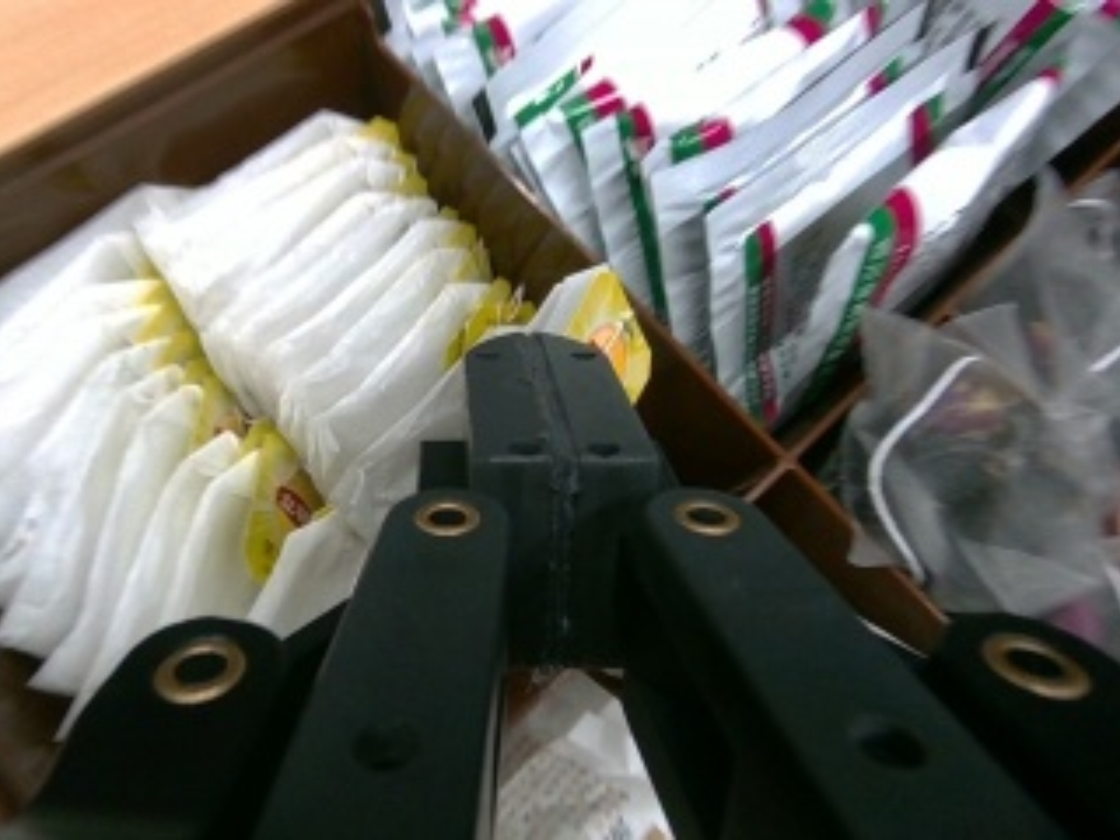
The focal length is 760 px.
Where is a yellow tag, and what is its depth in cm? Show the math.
Location: (288, 498)
Endpoints: (252, 501), (318, 505)
Size in pixels = √((318 − 252)² + (505 − 501)²) = 66 px
True size ≈ 1.3 cm
Depth = focal length × true size / size in pixels = 760 × 1.3 / 66 = 15.0 cm
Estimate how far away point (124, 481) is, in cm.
13.5
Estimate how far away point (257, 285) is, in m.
0.148
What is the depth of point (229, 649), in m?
0.062
